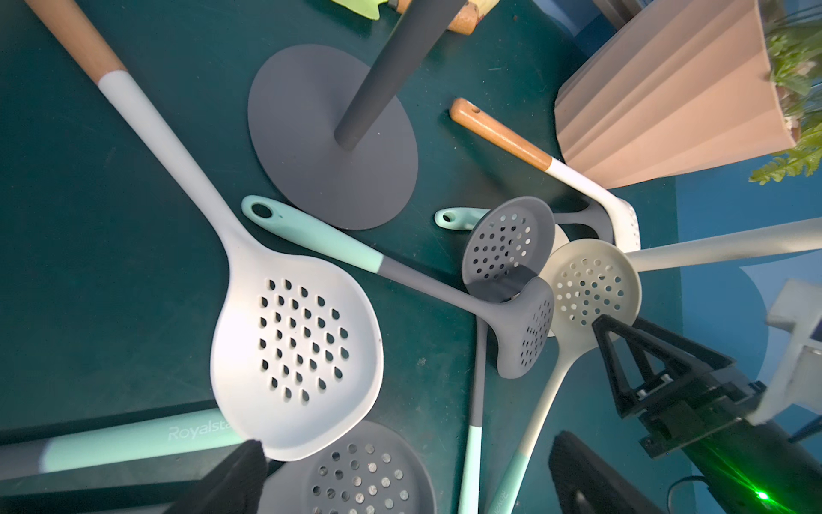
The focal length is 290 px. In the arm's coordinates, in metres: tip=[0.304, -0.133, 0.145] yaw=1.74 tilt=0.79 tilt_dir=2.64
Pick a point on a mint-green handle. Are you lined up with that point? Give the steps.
Mint-green handle: at (295, 225)
Going straight down, the gripper lands at: (322, 384)
Error right in the image ≈ -0.016 m
Error up in the image ≈ 0.094 m
Image right, in the arm's axes = (cos(yaw), sin(yaw)) = (cos(1.74), sin(1.74)) = (-0.168, 0.986)
Image up, in the arm's axes = (-sin(yaw), cos(yaw)) = (-0.986, -0.168)
Move = error right × image right + error up × image up = -0.016 × (-0.168, 0.986) + 0.094 × (-0.986, -0.168) = (-0.090, -0.032) m
New position = tip + move = (0.304, -0.133) + (-0.090, -0.032) = (0.214, -0.165) m
Distance to move = √((-0.090)² + (-0.032)²) = 0.096 m
Lined up (within 0.02 m)? 0.096 ≥ 0.02, so no
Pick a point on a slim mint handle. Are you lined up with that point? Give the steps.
Slim mint handle: at (455, 218)
Going straight down, the gripper lands at: (322, 384)
Error right in the image ≈ 0.129 m
Error up in the image ≈ 0.124 m
Image right, in the arm's axes = (cos(yaw), sin(yaw)) = (cos(1.74), sin(1.74)) = (-0.168, 0.986)
Image up, in the arm's axes = (-sin(yaw), cos(yaw)) = (-0.986, -0.168)
Move = error right × image right + error up × image up = 0.129 × (-0.168, 0.986) + 0.124 × (-0.986, -0.168) = (-0.144, 0.106) m
New position = tip + move = (0.304, -0.133) + (-0.144, 0.106) = (0.160, -0.027) m
Distance to move = √((-0.144)² + 0.106²) = 0.179 m
Lined up (within 0.02 m)? 0.179 ≥ 0.02, so no
